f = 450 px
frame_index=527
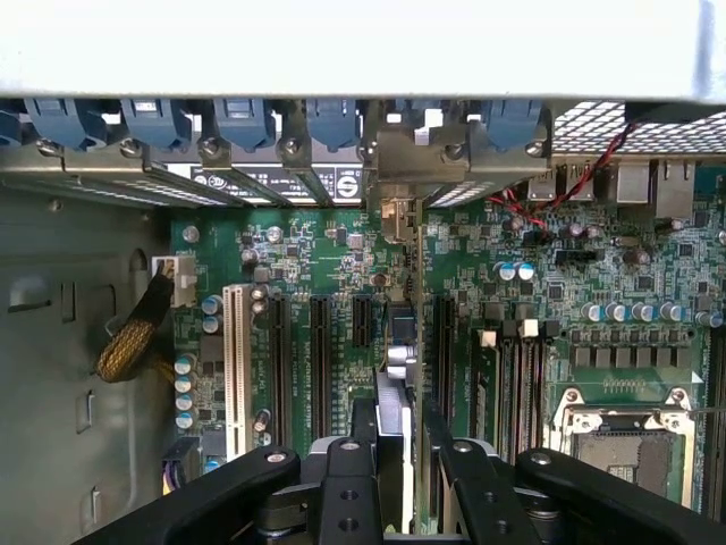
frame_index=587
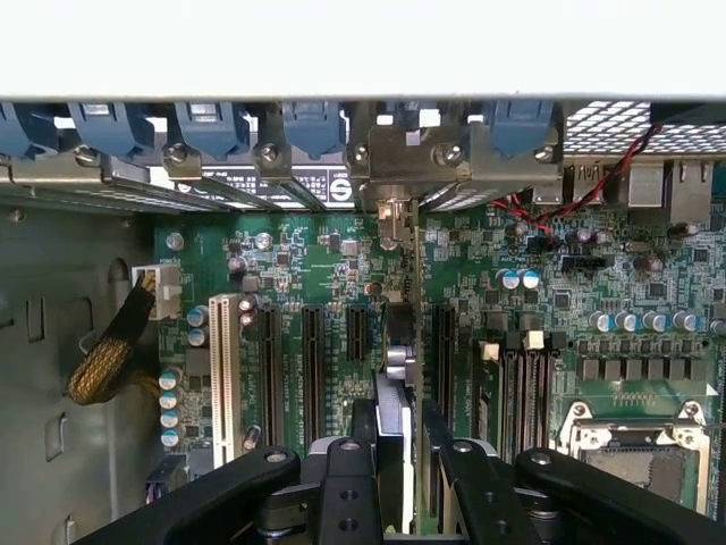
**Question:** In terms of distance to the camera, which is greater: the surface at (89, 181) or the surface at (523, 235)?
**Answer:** the surface at (523, 235)

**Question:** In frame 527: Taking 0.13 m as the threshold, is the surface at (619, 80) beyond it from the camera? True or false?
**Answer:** false

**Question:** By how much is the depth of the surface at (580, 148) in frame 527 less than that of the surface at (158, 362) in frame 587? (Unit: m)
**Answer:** 0.034 m

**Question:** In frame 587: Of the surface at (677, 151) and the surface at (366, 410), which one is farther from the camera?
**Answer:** the surface at (677, 151)

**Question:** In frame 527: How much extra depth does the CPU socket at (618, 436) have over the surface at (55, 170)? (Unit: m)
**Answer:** 0.116 m

